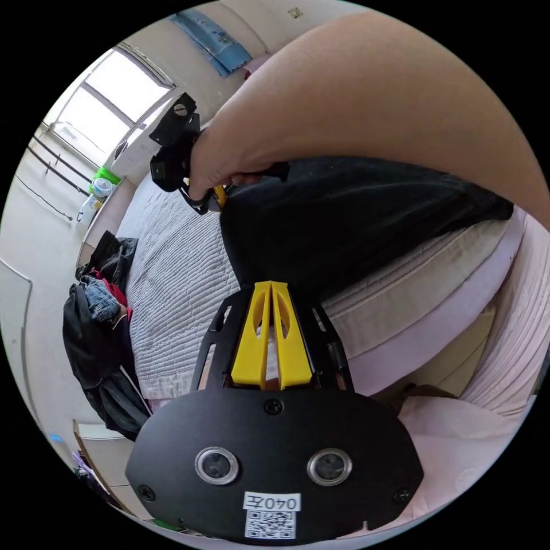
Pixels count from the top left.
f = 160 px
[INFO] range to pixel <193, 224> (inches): 14.7
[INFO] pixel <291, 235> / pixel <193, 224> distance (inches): 11.7
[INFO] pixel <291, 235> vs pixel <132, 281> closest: pixel <291, 235>
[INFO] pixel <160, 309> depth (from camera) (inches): 12.5
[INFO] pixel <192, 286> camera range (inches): 11.4
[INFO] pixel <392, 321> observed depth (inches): 6.2
